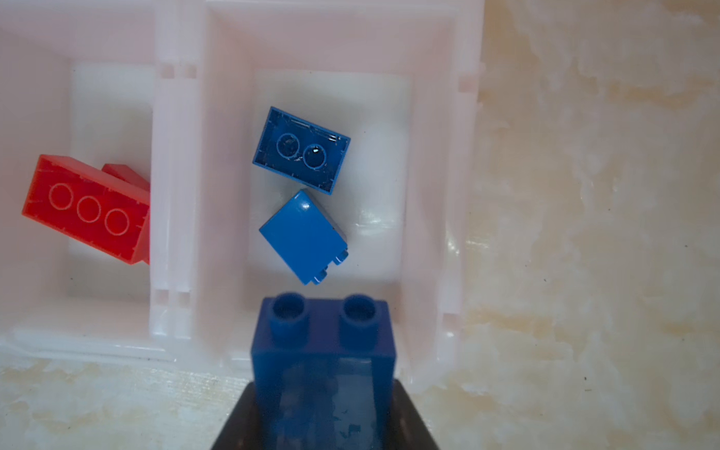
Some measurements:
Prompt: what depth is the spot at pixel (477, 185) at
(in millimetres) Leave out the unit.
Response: 222

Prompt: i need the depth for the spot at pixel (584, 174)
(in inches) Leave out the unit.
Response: 8.9

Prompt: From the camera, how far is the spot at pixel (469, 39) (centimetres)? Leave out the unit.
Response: 13.8

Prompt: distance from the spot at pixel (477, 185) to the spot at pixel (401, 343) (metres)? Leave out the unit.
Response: 0.100

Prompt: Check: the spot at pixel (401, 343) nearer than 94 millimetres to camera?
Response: no

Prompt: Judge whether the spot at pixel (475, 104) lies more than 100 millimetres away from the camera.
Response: yes

